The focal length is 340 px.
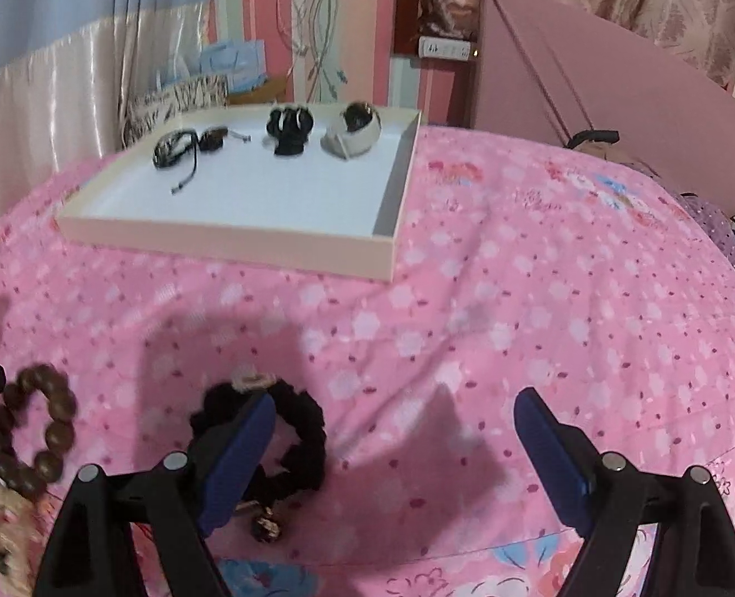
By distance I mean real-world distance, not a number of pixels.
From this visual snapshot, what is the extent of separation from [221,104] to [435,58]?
2.003 feet

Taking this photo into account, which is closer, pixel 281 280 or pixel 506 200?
pixel 281 280

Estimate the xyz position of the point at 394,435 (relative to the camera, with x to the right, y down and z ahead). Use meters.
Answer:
(0.011, 0.061, 0.144)

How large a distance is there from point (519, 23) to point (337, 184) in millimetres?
814

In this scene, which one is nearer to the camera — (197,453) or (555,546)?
(197,453)

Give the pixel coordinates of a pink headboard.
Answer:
(614, 99)

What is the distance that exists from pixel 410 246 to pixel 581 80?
3.047 ft

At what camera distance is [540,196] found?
26.9 centimetres

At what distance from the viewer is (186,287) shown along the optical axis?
0.671ft

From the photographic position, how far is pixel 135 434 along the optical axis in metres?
0.136

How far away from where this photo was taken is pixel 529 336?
177 mm

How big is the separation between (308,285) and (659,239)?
33.0 cm

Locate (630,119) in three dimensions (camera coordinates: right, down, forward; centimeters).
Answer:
(80.2, -56.2, 71.7)

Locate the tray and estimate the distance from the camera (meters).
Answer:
(236, 235), 0.198 meters

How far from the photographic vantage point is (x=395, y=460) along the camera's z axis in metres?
0.136

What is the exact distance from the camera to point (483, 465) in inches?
5.21

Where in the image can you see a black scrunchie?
[281, 437]

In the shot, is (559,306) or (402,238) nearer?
(559,306)

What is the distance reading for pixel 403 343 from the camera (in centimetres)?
17.8

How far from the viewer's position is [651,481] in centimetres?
5.2
